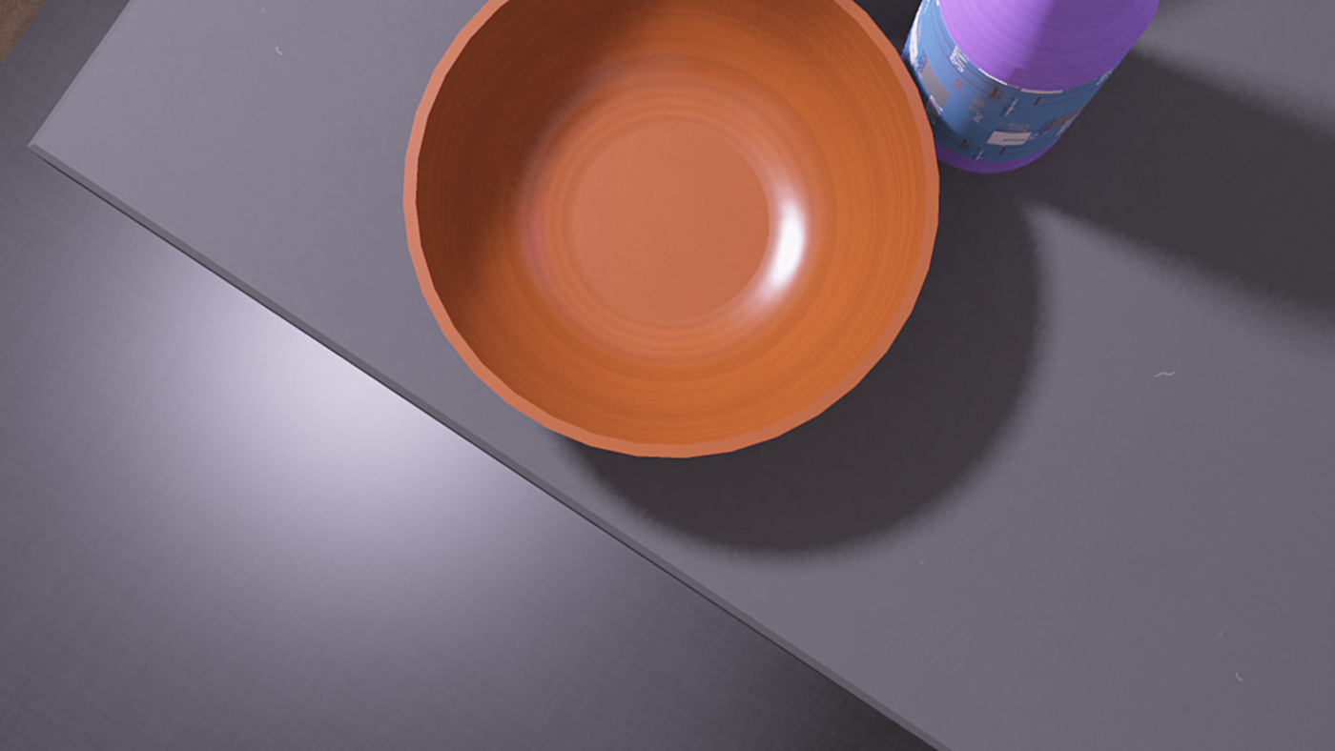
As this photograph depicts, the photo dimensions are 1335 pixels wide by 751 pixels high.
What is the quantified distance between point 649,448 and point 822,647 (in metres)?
0.081

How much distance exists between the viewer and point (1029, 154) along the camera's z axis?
0.575 meters

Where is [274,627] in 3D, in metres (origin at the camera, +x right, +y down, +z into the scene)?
(-0.233, 0.150, 1.317)

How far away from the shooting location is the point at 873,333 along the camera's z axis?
54.6cm

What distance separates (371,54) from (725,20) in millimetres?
97

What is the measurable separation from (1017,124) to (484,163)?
0.137 m

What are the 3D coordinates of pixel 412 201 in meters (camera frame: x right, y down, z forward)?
(-0.062, -0.042, 0.542)

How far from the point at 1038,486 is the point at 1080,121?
0.323 feet

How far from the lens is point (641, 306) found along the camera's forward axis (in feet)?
1.912

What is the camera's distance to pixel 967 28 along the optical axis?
1.596 feet

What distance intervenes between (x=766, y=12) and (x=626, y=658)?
0.793 meters

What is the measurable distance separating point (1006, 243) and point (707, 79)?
0.090m

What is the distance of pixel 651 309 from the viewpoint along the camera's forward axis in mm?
583

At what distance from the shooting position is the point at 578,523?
132.4cm

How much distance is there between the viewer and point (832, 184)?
579 mm

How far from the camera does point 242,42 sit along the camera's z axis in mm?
595

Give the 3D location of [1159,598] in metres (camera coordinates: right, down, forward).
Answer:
(0.128, 0.058, 0.578)

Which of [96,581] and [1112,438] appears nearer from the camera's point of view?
[1112,438]

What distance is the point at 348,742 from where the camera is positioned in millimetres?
1309
